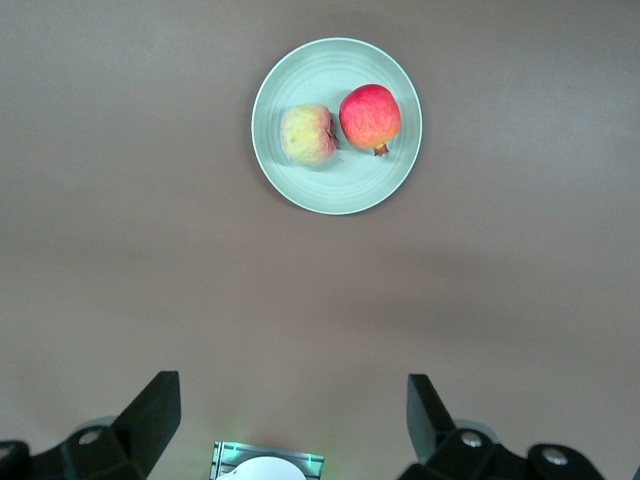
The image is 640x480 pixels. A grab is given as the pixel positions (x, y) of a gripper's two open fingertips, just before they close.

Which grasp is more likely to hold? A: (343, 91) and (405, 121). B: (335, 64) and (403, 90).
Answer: A

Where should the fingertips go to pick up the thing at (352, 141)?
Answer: [[333, 110], [402, 129]]

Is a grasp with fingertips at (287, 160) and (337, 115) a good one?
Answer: No

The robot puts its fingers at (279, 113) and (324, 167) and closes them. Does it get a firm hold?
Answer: Yes

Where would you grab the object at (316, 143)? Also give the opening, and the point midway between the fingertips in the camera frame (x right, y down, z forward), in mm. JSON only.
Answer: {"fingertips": [[285, 108], [330, 162]], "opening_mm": 89, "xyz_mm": [-18, -137, 501]}

